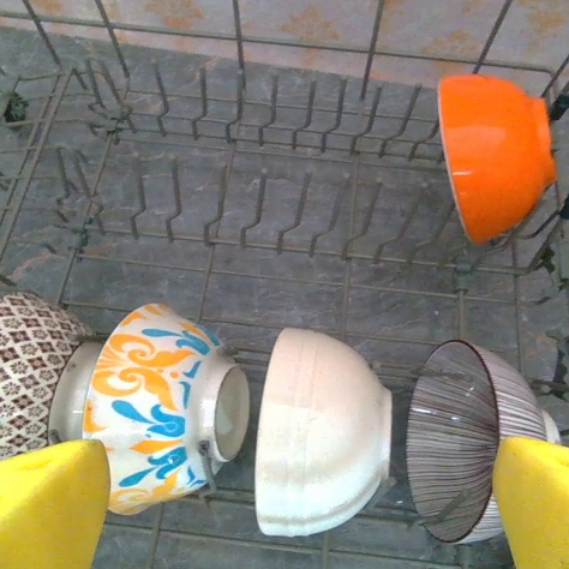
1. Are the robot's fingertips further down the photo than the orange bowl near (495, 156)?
Yes.
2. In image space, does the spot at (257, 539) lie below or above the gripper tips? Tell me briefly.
The spot at (257, 539) appears below the gripper tips in the picture.
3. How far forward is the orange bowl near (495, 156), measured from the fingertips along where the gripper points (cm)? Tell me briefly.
Looks like 22.4 centimeters.
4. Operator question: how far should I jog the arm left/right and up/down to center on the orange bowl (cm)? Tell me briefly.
Translate 12.0 centimeters right and 1.7 centimeters up.
